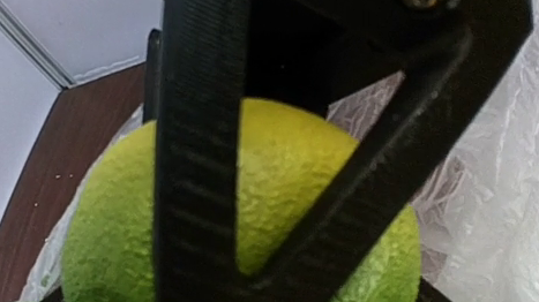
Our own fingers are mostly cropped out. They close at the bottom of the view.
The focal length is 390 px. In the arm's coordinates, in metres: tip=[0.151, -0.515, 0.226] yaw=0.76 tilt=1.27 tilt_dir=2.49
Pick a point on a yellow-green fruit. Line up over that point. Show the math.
Yellow-green fruit: pixel (293, 150)
Where the gripper would land: (247, 299)
Offset right in the picture ≈ 0.032 m
Offset up in the picture ≈ 0.006 m
Picture right, in the arm's axes = (cos(yaw), sin(yaw)) = (cos(0.76), sin(0.76)) = (0.725, 0.689)
Picture up, in the arm's axes = (-sin(yaw), cos(yaw)) = (-0.689, 0.725)
Move = offset right · picture right + offset up · picture up = 0.032 · (0.725, 0.689) + 0.006 · (-0.689, 0.725) = (0.019, 0.026) m
Goal = tip + move = (0.151, -0.515) + (0.019, 0.026) = (0.170, -0.489) m
Distance to move = √(0.019² + 0.026²) = 0.032 m
Lined up to begin with (within 0.02 m)? 0.032 ≥ 0.02, so no
